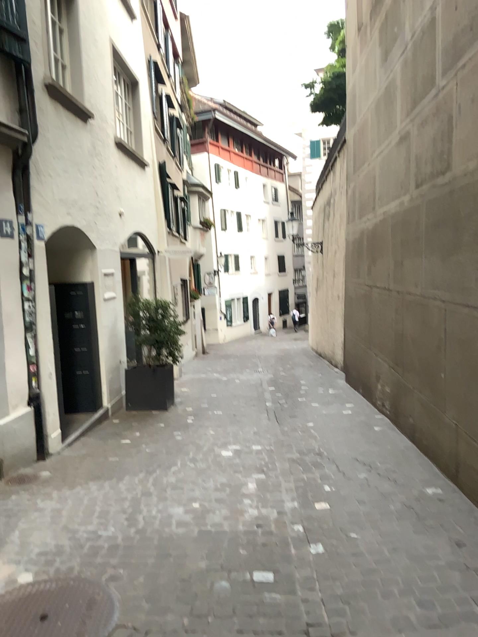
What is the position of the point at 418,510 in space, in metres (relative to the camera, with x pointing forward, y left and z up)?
(3.61, -1.21, -1.31)

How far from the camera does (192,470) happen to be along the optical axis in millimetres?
4617

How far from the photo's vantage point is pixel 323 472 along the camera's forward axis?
4.47 meters

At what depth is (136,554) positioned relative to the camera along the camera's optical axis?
3.12 meters

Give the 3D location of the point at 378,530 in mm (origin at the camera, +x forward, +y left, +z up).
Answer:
(3346, -872, -1345)

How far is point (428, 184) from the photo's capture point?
4406 mm

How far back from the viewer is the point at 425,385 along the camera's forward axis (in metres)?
4.64

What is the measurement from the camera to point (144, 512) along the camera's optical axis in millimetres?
3742

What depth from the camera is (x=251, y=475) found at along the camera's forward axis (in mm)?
4473

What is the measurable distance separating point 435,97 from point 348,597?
143 inches

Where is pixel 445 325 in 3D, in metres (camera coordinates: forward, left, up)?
(4.15, -1.61, -0.07)

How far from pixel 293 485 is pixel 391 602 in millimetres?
1675

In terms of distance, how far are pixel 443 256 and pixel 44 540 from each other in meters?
3.48

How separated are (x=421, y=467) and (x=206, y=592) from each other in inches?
94.1

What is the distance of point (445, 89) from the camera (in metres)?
3.98

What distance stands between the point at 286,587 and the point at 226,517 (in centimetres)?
94

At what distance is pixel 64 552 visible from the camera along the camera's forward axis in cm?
317
